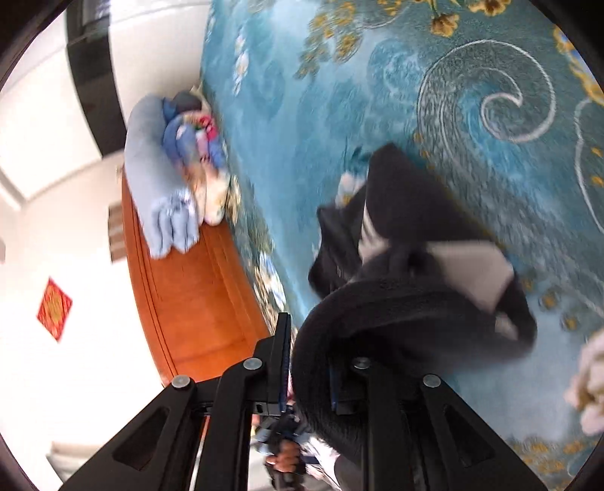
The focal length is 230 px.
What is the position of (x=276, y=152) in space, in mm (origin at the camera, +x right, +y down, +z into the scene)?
(-49, -215, 429)

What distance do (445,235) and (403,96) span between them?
0.434 feet

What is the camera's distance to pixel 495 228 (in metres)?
0.129

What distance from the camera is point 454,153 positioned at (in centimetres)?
14.0

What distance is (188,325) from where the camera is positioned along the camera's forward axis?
3.099 ft

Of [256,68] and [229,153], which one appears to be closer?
[256,68]

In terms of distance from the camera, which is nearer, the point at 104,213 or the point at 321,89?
the point at 321,89

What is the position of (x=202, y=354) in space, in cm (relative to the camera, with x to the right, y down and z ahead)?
(-44.6, 42.7, 92.2)

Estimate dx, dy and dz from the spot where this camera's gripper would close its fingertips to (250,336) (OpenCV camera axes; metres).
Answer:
(-0.233, 0.314, 0.878)

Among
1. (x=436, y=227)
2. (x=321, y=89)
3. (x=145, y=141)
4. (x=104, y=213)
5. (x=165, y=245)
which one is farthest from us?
(x=104, y=213)

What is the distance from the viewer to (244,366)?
7.7cm

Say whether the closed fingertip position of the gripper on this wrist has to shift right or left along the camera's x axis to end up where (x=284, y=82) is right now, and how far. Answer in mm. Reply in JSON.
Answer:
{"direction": "left", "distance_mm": 29}

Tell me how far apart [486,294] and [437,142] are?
12.5 centimetres

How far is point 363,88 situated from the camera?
0.192m

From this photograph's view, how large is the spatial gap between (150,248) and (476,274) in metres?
1.138

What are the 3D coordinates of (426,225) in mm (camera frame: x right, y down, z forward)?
(93, -25, 155)

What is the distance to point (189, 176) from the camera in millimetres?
748

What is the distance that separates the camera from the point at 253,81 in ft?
1.333

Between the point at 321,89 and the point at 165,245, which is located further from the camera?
the point at 165,245

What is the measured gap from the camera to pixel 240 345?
98.0 centimetres

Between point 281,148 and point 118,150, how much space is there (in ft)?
5.502

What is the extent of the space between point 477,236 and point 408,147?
0.102 m

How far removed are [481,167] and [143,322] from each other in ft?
4.103

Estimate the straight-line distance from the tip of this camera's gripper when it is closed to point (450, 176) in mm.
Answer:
162

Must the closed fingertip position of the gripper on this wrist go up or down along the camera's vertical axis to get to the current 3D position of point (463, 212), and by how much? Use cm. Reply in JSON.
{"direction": "up", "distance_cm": 7.4}

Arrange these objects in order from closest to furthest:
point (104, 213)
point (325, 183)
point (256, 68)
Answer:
point (325, 183) → point (256, 68) → point (104, 213)

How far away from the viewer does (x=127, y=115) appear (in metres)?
0.958
